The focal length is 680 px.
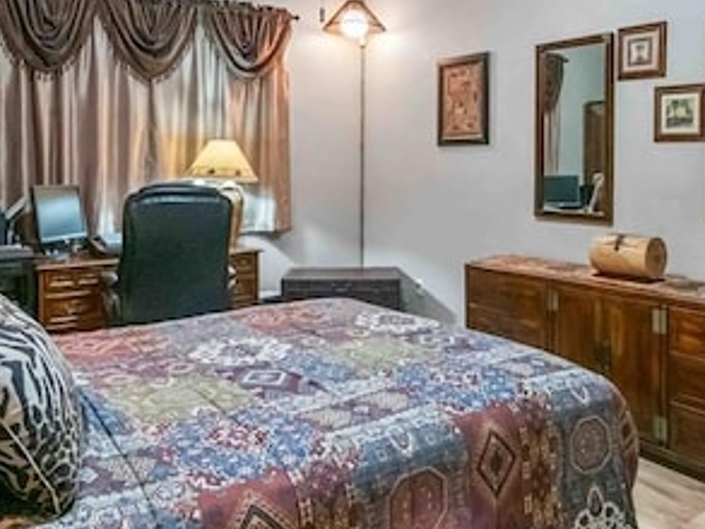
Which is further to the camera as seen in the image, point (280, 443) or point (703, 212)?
point (703, 212)

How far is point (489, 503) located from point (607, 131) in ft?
8.17

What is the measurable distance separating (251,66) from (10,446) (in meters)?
3.85

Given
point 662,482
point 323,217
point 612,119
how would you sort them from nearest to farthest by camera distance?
point 662,482, point 612,119, point 323,217

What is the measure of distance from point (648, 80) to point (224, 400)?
2712 millimetres

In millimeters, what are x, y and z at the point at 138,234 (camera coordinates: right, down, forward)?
(-985, -157, 3211)

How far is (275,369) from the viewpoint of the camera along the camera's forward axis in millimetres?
2097

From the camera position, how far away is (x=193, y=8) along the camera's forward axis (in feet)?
14.6

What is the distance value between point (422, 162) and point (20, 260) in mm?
2658

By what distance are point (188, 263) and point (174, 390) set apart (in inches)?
59.2

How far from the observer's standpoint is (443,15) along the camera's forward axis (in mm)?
4541

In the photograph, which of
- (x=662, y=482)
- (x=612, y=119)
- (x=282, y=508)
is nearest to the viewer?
(x=282, y=508)

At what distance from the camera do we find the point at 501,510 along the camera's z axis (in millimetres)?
1772

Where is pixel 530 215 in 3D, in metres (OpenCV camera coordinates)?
(1.11, -0.32, 4.12)

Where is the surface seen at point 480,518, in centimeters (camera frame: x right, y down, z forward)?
(32, 61, 174)

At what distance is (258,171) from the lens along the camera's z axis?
493 cm

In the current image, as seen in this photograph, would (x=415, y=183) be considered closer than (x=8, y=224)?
No

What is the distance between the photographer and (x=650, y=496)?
2829 mm

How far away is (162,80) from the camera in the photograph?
14.6 ft

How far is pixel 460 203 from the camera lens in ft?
15.1

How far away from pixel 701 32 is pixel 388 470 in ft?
8.82

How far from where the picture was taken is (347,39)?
524 cm

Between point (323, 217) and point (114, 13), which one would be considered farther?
point (323, 217)
